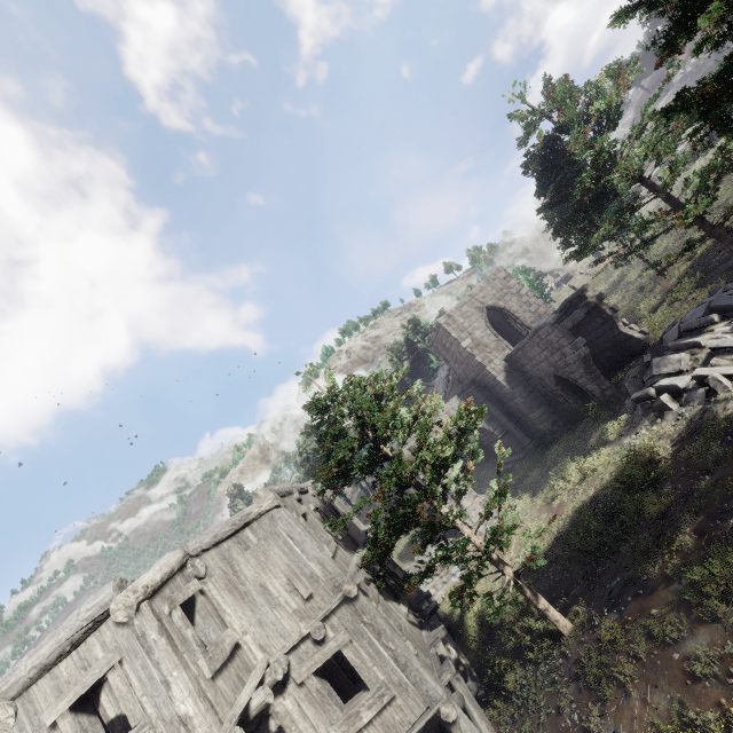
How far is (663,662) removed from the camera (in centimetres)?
689

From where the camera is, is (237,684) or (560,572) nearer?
(237,684)

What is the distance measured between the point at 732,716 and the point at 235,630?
8.57 metres

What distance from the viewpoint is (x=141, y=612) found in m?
6.18

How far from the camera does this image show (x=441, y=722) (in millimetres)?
7344

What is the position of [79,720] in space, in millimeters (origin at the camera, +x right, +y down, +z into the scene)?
(-4501, 5561, 5750)

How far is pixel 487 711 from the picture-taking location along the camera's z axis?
1066 cm

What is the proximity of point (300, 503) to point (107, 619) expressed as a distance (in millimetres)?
5143

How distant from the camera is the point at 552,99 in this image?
13773 mm

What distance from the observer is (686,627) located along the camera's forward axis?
6.88 m

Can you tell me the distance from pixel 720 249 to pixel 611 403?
9.61 m

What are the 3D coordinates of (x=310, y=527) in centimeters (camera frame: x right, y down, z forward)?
(-141, 408, 930)

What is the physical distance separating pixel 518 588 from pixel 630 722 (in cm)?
300

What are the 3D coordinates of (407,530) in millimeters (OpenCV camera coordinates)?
(1155, 4670, 10414)

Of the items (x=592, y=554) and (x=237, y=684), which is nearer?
(x=237, y=684)

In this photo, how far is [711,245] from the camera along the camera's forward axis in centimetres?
1873

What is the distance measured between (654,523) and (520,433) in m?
13.8

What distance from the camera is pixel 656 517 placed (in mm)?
9555

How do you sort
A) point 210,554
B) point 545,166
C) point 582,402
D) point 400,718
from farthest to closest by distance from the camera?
point 582,402, point 545,166, point 210,554, point 400,718

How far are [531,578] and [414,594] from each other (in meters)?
4.41

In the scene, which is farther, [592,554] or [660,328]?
[660,328]

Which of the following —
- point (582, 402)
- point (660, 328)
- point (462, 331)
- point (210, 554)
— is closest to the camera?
point (210, 554)

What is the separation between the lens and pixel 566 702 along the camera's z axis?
8453 millimetres
